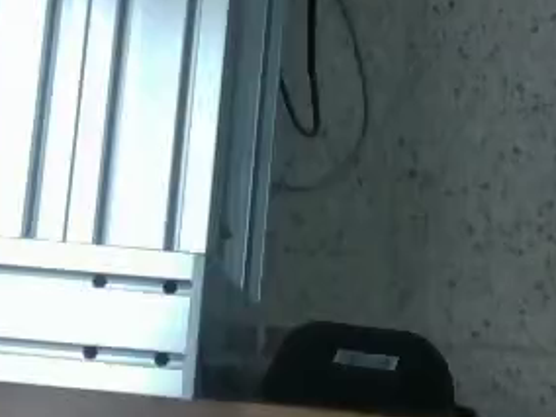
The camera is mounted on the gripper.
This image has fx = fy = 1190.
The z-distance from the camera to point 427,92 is 1.28 metres.
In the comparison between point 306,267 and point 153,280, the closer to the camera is point 153,280.
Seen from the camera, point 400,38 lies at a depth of 1.29 metres.
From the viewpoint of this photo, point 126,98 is 0.50 metres away.
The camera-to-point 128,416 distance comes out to 0.54 metres.
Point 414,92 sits 1.28 metres from the camera.
